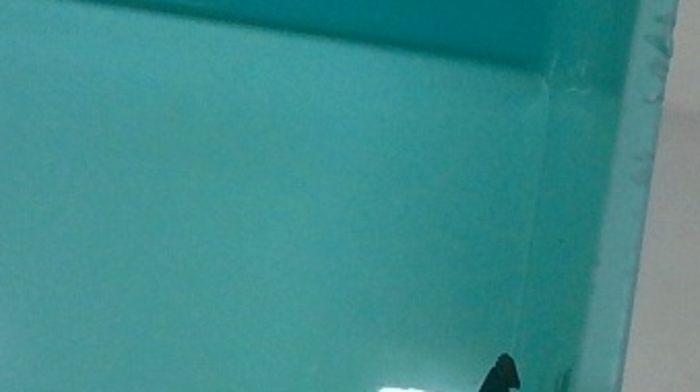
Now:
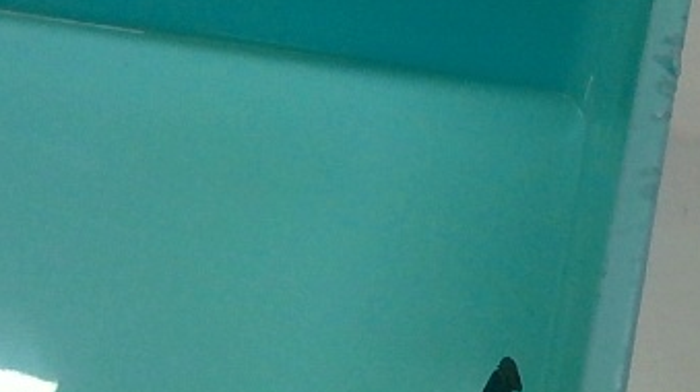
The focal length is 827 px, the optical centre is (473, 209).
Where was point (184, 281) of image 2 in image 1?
[172, 255]
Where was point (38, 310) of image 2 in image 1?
[11, 283]
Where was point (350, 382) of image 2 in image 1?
[350, 369]
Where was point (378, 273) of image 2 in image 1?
[383, 251]
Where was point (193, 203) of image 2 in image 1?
[181, 170]
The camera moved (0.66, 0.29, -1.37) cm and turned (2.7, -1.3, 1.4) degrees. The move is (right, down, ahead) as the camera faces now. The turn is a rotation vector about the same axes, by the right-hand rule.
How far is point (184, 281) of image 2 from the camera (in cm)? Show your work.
Match in image 1: (172, 255)
Lens distortion: small
With the camera's turn undone = (172, 255) rotated by (-2.7, 1.3, -1.4) degrees = (194, 301)
Parallax in y = 301 - 281 = 20 px
Pixels from centre = 301 - 209 = 92 px
Depth = (focal length * move down - pixels from centre * move ahead) / parallax = (827 * 0.29 - 92 * (-1.37)) / 20 = (239.83 - (-126.04)) / 20 = 365.87 / 20 = 18.3 cm
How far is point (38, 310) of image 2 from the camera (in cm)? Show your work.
Match in image 1: (11, 283)
Lens distortion: small
With the camera's turn undone = (11, 283) rotated by (-2.7, 1.3, -1.4) degrees = (35, 332)
Parallax in y = 332 - 310 = 22 px
Pixels from centre = 332 - 209 = 123 px
Depth = (focal length * move down - pixels from centre * move ahead) / parallax = (827 * 0.29 - 123 * (-1.37)) / 22 = (239.83 - (-168.51)) / 22 = 408.34 / 22 = 18.6 cm
